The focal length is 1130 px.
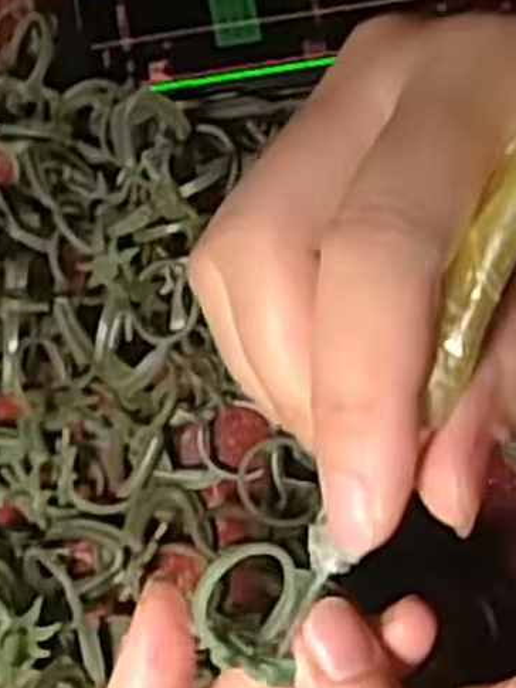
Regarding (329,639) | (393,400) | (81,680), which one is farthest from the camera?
(81,680)

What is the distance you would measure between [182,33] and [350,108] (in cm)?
16.2

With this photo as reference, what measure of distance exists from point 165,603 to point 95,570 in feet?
0.271

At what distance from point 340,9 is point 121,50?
6.9 cm

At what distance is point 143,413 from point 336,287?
14.1 cm

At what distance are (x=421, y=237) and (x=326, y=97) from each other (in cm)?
4.2

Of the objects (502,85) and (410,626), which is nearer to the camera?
(502,85)

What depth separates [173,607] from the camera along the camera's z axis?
0.217m

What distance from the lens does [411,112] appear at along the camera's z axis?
0.616 feet

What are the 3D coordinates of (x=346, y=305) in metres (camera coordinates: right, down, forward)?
(0.014, -0.006, 0.175)

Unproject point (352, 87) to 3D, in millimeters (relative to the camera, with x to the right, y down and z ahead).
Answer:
(17, -46, 203)

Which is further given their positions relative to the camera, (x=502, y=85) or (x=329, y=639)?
(x=329, y=639)

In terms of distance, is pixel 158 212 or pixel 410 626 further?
pixel 158 212

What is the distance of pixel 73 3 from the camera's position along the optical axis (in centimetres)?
36.0

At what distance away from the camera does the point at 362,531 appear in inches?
7.13

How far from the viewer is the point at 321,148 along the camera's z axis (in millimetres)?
197

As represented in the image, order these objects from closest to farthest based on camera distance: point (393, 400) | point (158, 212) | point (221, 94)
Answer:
1. point (393, 400)
2. point (158, 212)
3. point (221, 94)

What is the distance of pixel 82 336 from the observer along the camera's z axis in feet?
1.002

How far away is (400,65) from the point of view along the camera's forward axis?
0.651 ft

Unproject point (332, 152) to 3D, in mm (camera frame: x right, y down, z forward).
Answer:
(13, -33, 197)

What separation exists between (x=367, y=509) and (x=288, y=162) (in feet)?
0.205

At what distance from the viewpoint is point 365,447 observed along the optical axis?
17.8 centimetres

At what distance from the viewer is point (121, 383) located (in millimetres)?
300
